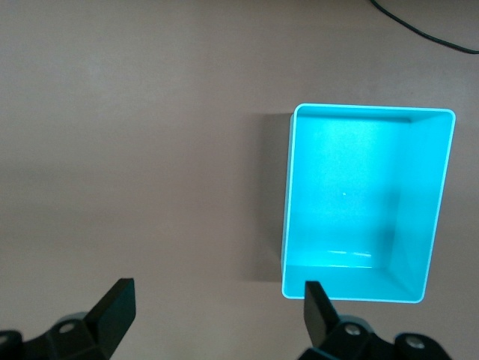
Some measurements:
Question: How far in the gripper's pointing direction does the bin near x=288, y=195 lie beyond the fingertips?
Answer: 0.31 m.

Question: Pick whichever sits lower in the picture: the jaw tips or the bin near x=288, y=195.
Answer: The jaw tips.

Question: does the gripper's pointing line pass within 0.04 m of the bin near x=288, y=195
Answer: No

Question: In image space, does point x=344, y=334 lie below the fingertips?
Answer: Yes.

